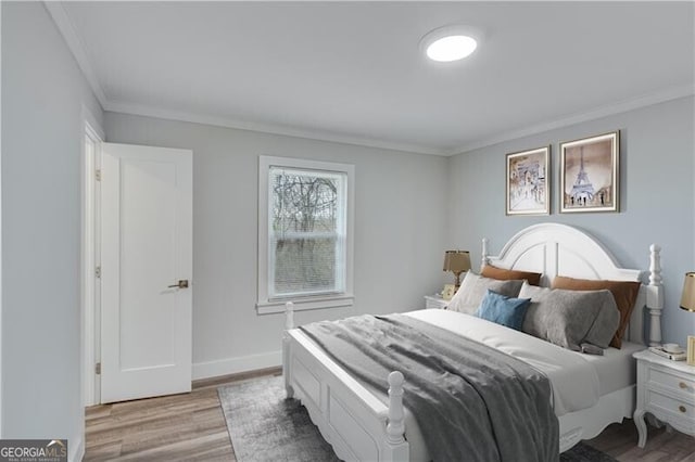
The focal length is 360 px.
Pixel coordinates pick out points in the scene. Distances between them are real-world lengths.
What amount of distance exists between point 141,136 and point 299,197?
61.0 inches

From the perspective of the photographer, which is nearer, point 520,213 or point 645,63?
point 645,63

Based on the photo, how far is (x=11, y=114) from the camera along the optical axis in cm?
133

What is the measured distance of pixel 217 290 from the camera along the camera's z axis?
349 cm

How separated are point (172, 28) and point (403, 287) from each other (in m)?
3.52

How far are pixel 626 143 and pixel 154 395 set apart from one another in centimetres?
440

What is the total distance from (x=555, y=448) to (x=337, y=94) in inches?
105

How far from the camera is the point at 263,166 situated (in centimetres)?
365

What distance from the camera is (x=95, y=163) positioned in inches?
112

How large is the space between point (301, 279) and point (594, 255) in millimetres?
2744

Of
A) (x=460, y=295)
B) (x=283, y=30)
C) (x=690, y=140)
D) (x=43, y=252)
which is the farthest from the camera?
(x=460, y=295)

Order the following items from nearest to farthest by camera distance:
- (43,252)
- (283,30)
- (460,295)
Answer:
1. (43,252)
2. (283,30)
3. (460,295)

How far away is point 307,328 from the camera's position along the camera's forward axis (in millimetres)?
2887

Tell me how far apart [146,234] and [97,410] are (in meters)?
1.41

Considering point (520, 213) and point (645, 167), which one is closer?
point (645, 167)

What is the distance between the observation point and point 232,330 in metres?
3.56

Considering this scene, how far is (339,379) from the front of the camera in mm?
2033

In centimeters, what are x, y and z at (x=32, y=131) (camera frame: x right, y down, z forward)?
(-131, -41, 151)

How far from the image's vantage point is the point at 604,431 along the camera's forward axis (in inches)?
102

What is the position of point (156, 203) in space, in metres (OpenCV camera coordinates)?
(-1.60, -0.23, 3.05)

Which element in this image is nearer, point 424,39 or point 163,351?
point 424,39

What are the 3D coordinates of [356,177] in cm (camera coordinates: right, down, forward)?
(11, -62, 416)

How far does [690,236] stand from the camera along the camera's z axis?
8.49 ft
